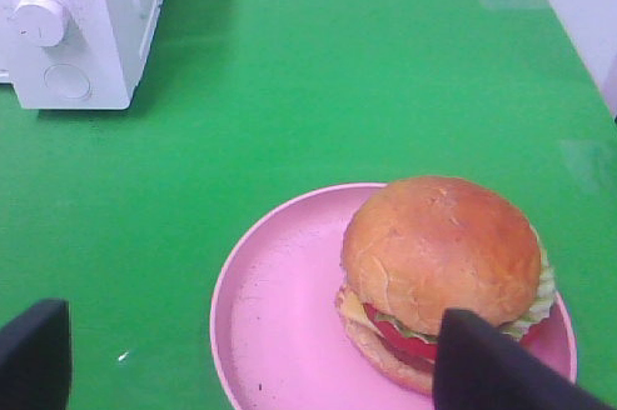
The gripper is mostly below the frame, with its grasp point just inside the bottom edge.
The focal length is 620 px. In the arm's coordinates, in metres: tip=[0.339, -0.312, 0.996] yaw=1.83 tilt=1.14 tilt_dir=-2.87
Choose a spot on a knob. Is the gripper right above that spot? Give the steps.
Knob: pixel (40, 19)
Going straight down, the gripper lands: below the picture
Error right in the picture ≈ -0.155 m
Error up in the picture ≈ 0.340 m
Picture right, in the arm's axes = (cos(yaw), sin(yaw)) = (cos(1.83), sin(1.83)) = (-0.256, 0.967)
Picture up, in the arm's axes = (-sin(yaw), cos(yaw)) = (-0.967, -0.256)
Move = error right × picture right + error up × picture up = -0.155 × (-0.256, 0.967) + 0.340 × (-0.967, -0.256) = (-0.289, -0.237) m
New position = tip + move = (0.339, -0.312) + (-0.289, -0.237) = (0.050, -0.549) m
Length of the move = √((-0.289)² + (-0.237)²) = 0.374 m
Lined up (within 0.02 m)? 0.374 ≥ 0.02, so no
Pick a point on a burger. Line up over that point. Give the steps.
Burger: pixel (436, 244)
Going straight down, the gripper lands: below the picture
Error right in the picture ≈ 0.083 m
Error up in the picture ≈ 0.147 m
Picture right, in the arm's axes = (cos(yaw), sin(yaw)) = (cos(1.83), sin(1.83)) = (-0.256, 0.967)
Picture up, in the arm's axes = (-sin(yaw), cos(yaw)) = (-0.967, -0.256)
Move = error right × picture right + error up × picture up = 0.083 × (-0.256, 0.967) + 0.147 × (-0.967, -0.256) = (-0.163, 0.043) m
New position = tip + move = (0.339, -0.312) + (-0.163, 0.043) = (0.176, -0.269) m
Length of the move = √((-0.163)² + 0.043²) = 0.169 m
Lined up before the move (within 0.02 m)? 0.169 ≥ 0.02, so no
